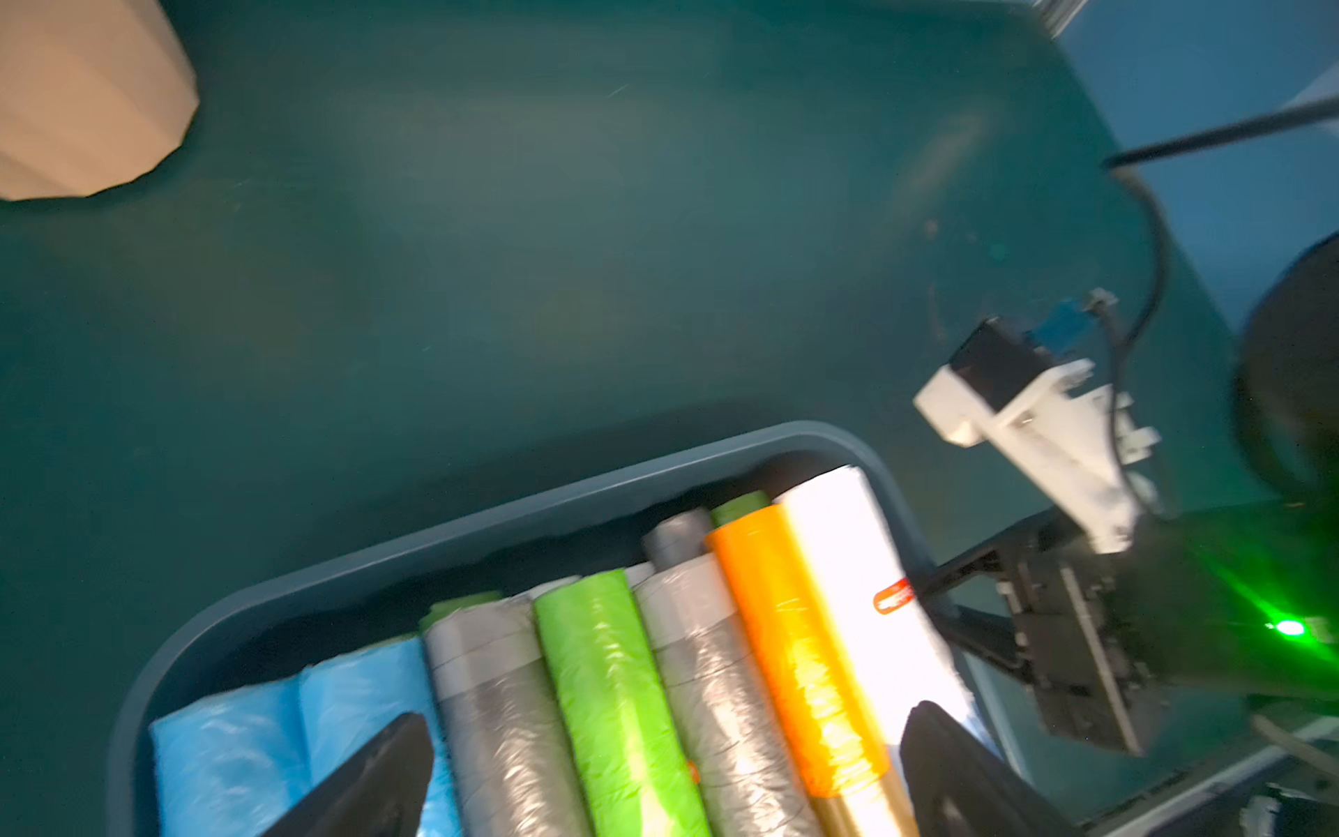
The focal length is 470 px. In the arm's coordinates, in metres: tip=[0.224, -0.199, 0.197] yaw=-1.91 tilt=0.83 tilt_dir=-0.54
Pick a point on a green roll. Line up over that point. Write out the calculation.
Green roll: pixel (634, 771)
Where the gripper would land: (606, 668)
Offset right in the image ≈ 0.012 m
Offset up in the image ≈ -0.035 m
Image right, in the arm's axes = (cos(yaw), sin(yaw)) = (cos(-1.91), sin(-1.91)) = (-0.333, -0.943)
Image up, in the arm's axes = (-sin(yaw), cos(yaw)) = (0.943, -0.333)
Move = offset right × image right + offset up × image up = 0.012 × (-0.333, -0.943) + (-0.035) × (0.943, -0.333) = (-0.037, 0.000) m
Target = tip + move = (0.224, -0.199) + (-0.037, 0.000) = (0.187, -0.199) m
Distance to move = √((-0.037)² + 0.000²) = 0.037 m
Lined up before moving (within 0.02 m)? 0.037 ≥ 0.02, so no
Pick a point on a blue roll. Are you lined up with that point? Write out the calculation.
Blue roll: pixel (230, 748)
Where the gripper would land: (606, 668)
Offset right in the image ≈ -0.130 m
Offset up in the image ≈ -0.022 m
Image right, in the arm's axes = (cos(yaw), sin(yaw)) = (cos(-1.91), sin(-1.91)) = (-0.333, -0.943)
Image up, in the arm's axes = (-sin(yaw), cos(yaw)) = (0.943, -0.333)
Move = offset right × image right + offset up × image up = -0.130 × (-0.333, -0.943) + (-0.022) × (0.943, -0.333) = (0.023, 0.130) m
Target = tip + move = (0.224, -0.199) + (0.023, 0.130) = (0.247, -0.069) m
Distance to move = √(0.023² + 0.130²) = 0.132 m
Lined up (within 0.02 m)? 0.132 ≥ 0.02, so no
